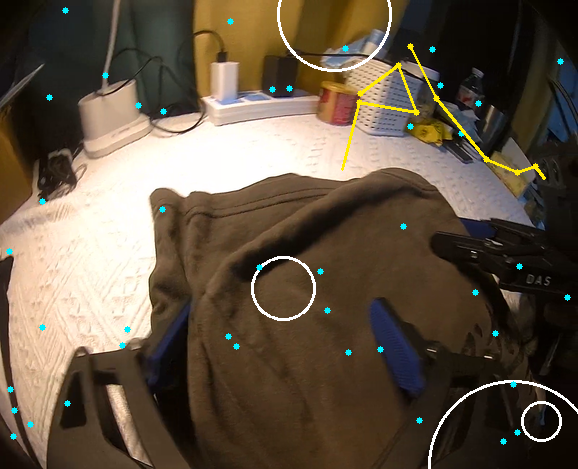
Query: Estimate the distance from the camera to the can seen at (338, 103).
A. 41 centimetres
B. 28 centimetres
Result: B
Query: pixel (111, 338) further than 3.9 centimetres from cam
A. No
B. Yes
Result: B
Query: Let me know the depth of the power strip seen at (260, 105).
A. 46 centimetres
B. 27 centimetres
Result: B
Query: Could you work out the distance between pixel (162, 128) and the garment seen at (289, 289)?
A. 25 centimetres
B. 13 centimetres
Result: A
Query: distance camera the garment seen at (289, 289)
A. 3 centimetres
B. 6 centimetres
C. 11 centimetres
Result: C
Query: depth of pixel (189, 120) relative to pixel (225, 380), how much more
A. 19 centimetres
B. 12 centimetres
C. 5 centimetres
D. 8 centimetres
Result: A
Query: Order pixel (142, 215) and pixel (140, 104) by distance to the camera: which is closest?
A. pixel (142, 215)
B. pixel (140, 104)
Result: A
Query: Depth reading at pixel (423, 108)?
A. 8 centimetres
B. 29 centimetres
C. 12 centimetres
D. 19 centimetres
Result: B
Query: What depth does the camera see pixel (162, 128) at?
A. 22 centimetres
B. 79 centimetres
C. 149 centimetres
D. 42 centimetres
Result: A
